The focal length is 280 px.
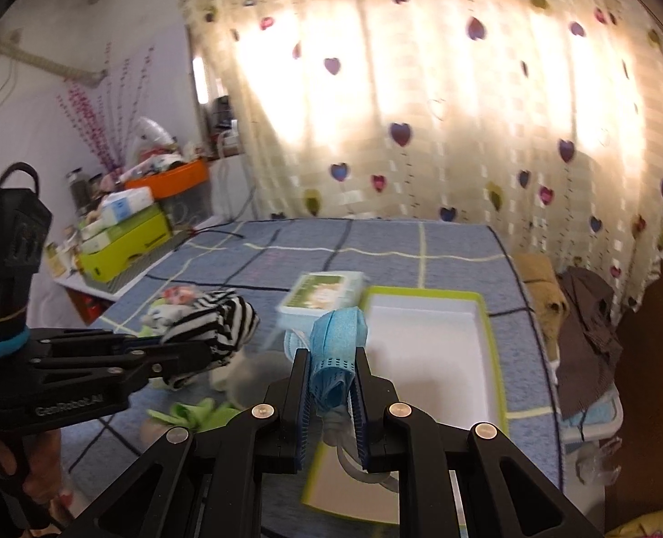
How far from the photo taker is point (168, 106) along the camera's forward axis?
0.748 metres

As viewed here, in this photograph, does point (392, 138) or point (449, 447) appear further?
point (392, 138)

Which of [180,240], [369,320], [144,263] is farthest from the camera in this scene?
[180,240]

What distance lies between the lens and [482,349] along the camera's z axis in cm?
28.2

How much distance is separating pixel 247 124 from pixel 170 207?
0.372 m

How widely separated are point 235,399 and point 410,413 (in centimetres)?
19.1

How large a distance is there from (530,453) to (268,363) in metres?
0.268

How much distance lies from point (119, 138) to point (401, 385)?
120.3 centimetres

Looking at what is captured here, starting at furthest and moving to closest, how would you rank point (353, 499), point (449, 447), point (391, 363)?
point (391, 363)
point (353, 499)
point (449, 447)

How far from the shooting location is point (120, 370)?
0.313 feet

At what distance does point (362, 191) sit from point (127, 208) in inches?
24.90

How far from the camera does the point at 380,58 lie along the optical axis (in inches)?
21.04

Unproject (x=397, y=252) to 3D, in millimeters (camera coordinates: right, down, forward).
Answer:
(125, -33, 522)

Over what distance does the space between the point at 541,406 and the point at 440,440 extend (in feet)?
0.824

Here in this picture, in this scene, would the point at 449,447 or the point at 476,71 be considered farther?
the point at 476,71

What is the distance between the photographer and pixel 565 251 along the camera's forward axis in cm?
62.1

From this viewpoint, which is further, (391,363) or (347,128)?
(347,128)

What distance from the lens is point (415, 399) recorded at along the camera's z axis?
0.253 m

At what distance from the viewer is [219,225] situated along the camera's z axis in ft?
2.568

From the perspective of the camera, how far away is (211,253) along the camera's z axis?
615 millimetres

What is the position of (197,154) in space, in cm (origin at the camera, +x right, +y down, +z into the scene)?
(-43.4, -38.0, 78.6)

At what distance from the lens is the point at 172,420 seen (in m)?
0.201

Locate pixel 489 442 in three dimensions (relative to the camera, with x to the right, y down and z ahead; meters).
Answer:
(0.042, 0.045, 0.055)
